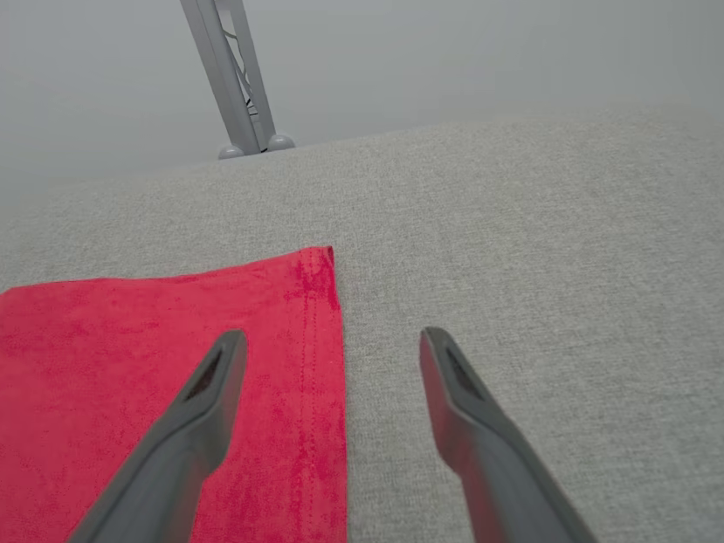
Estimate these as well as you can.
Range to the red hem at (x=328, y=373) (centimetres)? About 17.3 centimetres.
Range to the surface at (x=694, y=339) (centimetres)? About 18.0 centimetres.
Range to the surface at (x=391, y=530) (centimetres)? About 13.3 centimetres.
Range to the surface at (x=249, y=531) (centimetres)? About 13.2 centimetres.
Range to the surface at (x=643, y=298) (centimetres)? About 19.7 centimetres.
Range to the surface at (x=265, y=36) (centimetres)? About 55.0 centimetres.
